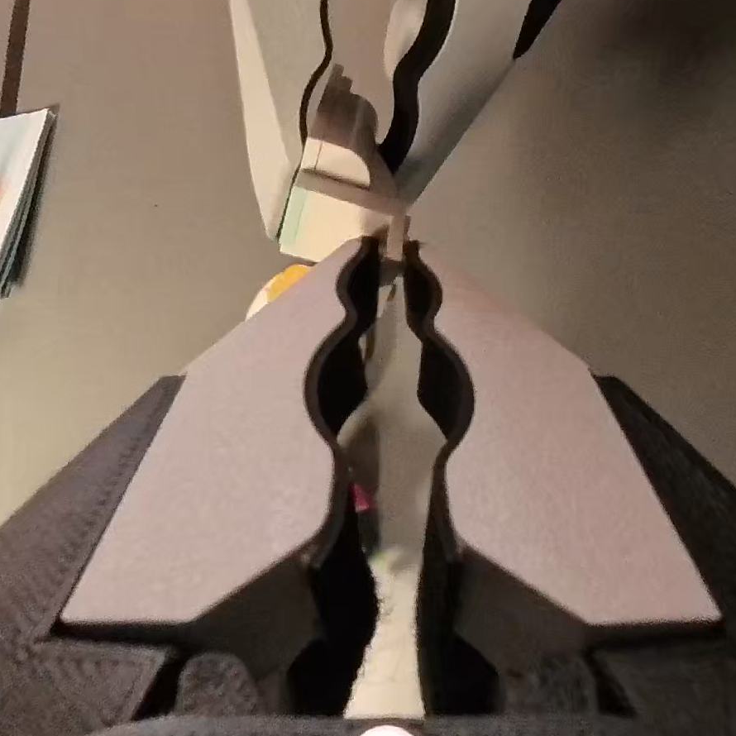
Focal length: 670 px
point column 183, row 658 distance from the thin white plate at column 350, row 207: 10.3 cm
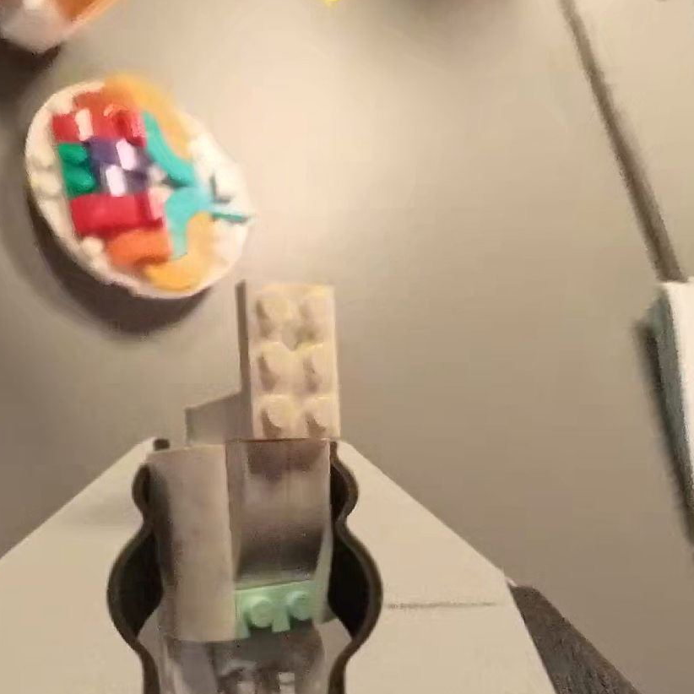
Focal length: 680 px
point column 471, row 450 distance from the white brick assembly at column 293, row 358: 16.3 cm
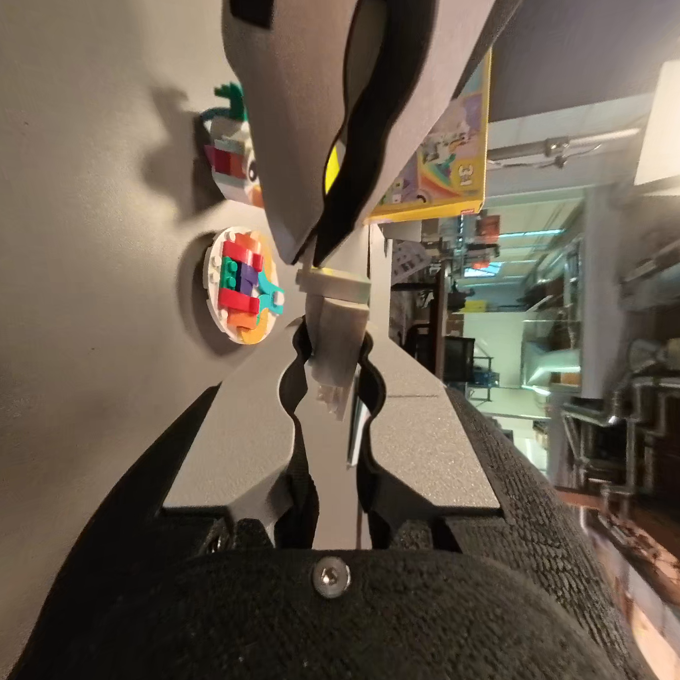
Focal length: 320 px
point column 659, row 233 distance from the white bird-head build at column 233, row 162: 569.3 cm
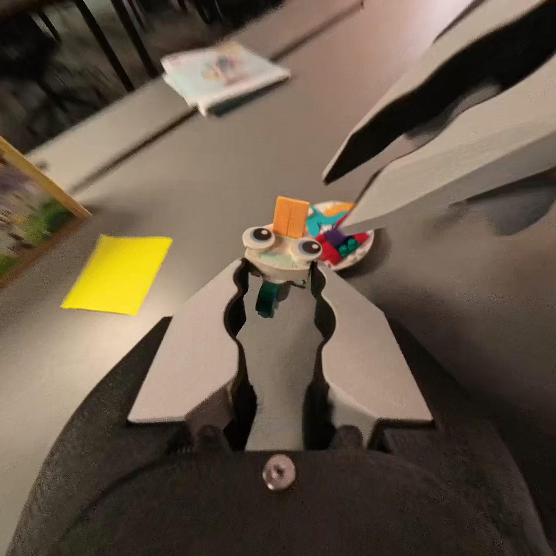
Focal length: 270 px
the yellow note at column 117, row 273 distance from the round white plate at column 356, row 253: 20.4 cm
